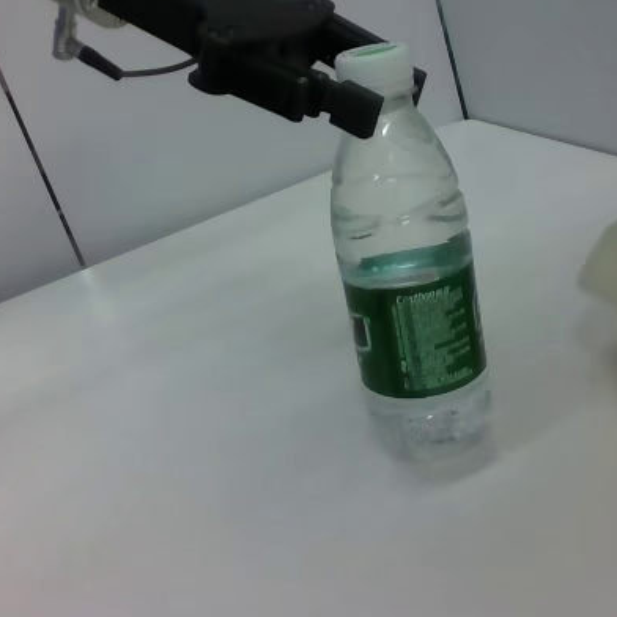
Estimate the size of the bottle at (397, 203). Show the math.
True size ≈ 19.5 cm
Endpoints: (376, 46), (432, 460)
Apparent size = √((432 − 376)² + (460 − 46)²) = 418 px
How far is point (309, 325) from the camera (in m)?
0.62
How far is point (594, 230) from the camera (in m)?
0.63
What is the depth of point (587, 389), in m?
0.47
